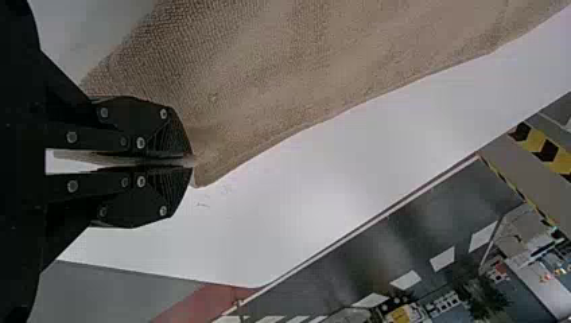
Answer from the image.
- Guess how far the surface at 517,159 is from the lens. Reply in plain English.
- Around 2.1 meters.
- how far apart the surface at 489,240 and the surface at 497,66
Reply in plain English.
- Roughly 8.4 meters.
- Which is at less depth: the surface at 489,240 or the surface at 383,241? Reply in plain English.
- The surface at 383,241.
